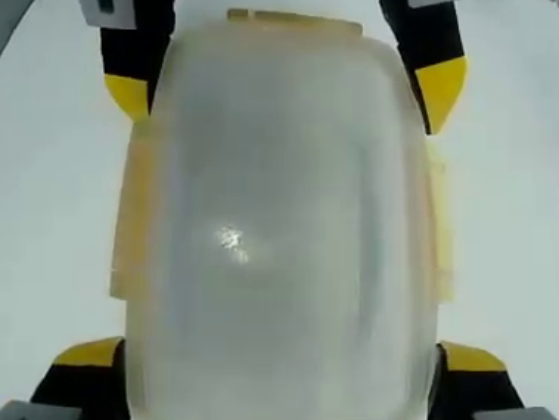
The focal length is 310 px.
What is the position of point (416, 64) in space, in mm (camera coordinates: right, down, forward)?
(48, -50, 91)

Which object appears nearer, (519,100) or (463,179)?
(463,179)

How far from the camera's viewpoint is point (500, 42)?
245 millimetres

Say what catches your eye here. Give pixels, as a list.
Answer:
- container (273,230)

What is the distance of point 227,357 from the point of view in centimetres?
12.8

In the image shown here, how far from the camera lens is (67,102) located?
17.7 centimetres

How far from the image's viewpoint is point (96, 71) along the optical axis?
0.18 meters

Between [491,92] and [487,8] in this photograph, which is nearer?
[491,92]

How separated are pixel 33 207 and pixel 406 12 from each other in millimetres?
226

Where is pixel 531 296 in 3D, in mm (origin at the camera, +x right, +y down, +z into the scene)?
(202, 73, 181)

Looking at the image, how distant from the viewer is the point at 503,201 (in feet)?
0.64

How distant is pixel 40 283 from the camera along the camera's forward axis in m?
0.15

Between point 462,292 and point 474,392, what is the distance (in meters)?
0.13

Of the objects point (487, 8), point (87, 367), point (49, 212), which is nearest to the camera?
point (87, 367)

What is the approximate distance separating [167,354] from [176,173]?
89mm

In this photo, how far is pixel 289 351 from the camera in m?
0.13

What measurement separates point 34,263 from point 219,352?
0.437ft

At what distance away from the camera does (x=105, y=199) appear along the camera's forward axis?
166 mm
